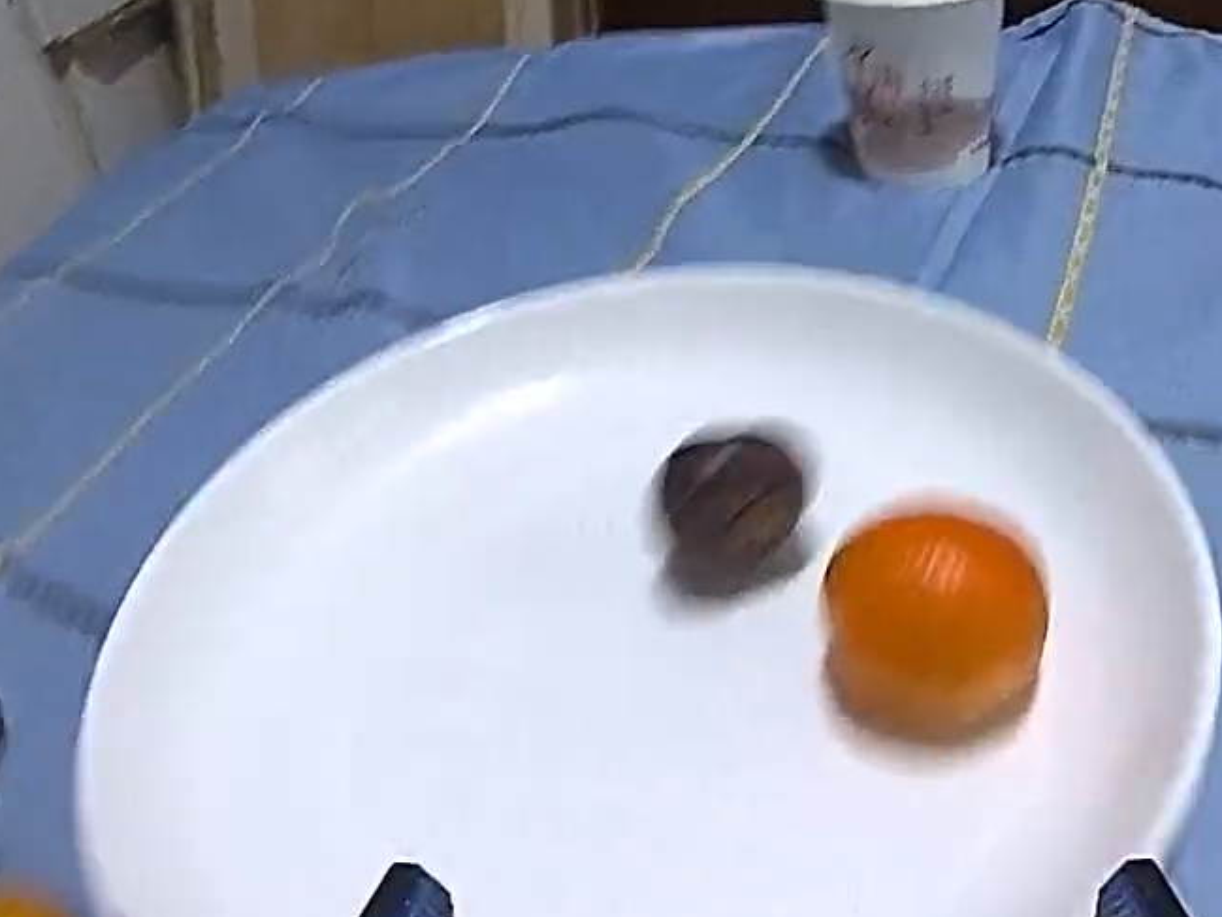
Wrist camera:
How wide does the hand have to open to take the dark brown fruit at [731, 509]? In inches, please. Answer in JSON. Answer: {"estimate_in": 1.4}
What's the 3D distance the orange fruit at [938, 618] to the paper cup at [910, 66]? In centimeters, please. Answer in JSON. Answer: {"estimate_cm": 26.0}
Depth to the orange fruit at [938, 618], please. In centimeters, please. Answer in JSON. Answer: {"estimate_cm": 22.2}
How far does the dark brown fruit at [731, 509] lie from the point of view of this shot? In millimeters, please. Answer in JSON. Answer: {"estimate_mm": 268}
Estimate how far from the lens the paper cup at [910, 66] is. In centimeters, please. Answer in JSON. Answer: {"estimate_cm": 39.3}
